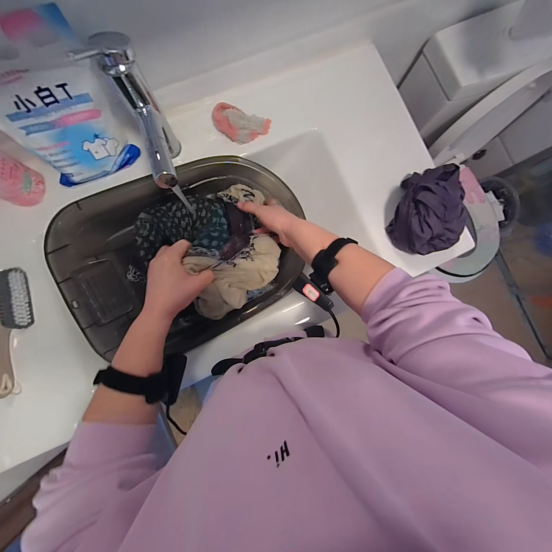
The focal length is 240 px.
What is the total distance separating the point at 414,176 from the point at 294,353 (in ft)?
1.461

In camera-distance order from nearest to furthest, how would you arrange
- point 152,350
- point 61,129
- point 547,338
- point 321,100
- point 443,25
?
point 152,350
point 61,129
point 321,100
point 443,25
point 547,338

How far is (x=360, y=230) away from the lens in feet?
1.655

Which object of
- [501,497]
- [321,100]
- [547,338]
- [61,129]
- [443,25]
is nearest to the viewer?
[501,497]

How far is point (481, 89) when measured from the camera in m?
0.596

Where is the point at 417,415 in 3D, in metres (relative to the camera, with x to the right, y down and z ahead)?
(0.101, 0.100, 0.173)

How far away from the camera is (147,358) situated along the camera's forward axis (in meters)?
0.312

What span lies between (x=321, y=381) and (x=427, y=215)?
36.6 cm

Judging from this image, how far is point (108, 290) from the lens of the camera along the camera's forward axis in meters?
0.454

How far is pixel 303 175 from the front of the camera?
0.533m

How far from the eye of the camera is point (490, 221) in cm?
104.7

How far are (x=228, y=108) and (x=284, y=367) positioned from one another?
19.45 inches

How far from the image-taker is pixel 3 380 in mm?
412

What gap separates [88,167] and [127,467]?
0.470 m

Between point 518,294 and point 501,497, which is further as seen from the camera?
point 518,294

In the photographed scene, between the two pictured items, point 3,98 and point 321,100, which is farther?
point 321,100

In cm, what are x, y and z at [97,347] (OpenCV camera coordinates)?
(-31.8, 12.7, 43.0)

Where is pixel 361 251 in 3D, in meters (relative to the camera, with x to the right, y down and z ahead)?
(0.121, -0.034, 0.341)

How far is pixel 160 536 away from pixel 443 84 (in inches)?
37.91

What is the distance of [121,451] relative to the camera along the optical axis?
0.265 meters

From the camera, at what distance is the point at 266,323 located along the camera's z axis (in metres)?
0.465

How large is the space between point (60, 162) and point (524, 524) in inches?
25.51

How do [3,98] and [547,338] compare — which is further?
[547,338]
